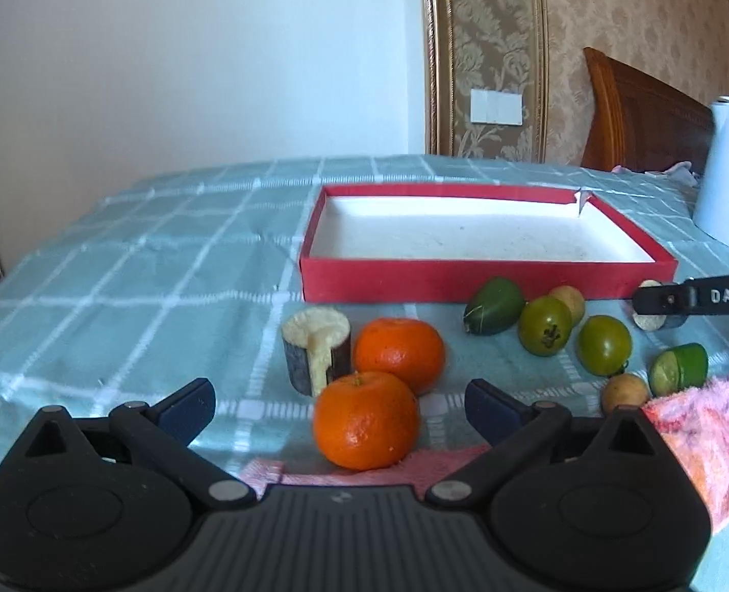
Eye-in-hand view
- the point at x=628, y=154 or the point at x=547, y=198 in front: the point at x=547, y=198
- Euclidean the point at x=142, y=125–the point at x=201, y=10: 31 cm
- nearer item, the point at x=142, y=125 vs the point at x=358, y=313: the point at x=358, y=313
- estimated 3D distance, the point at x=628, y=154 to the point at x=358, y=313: 125 cm
